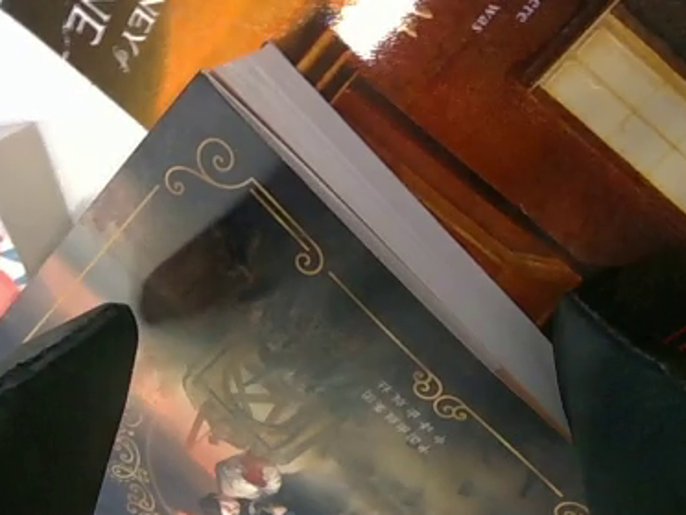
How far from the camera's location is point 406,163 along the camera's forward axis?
0.471 ft

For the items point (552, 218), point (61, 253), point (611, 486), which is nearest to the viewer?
point (611, 486)

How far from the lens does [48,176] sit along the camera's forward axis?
200mm

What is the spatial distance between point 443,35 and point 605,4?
28 millimetres

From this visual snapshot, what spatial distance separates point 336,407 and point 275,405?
0.01 m

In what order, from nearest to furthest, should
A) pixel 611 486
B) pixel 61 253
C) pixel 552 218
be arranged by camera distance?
pixel 611 486, pixel 552 218, pixel 61 253

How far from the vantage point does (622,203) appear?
130 millimetres

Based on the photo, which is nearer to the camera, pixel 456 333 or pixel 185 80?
pixel 456 333

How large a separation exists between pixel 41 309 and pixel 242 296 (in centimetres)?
5.5

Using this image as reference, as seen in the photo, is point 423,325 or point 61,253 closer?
point 423,325

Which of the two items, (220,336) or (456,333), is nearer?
(456,333)

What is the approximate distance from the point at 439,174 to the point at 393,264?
23mm

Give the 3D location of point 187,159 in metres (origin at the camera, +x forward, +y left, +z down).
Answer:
(0.137, 0.029, -0.018)

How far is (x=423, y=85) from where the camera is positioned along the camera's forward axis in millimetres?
135

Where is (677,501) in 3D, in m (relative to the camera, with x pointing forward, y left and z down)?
(0.090, -0.041, 0.030)

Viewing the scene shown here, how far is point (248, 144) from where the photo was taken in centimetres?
13.0

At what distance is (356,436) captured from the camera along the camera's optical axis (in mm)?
152

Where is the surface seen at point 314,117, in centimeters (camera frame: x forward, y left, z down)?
(13.9, 0.5, -2.7)

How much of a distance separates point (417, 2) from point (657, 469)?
0.278 feet

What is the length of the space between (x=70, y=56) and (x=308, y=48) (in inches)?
2.44

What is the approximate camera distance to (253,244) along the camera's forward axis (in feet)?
0.46

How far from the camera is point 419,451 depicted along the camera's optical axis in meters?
0.15

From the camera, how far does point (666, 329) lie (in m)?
0.14
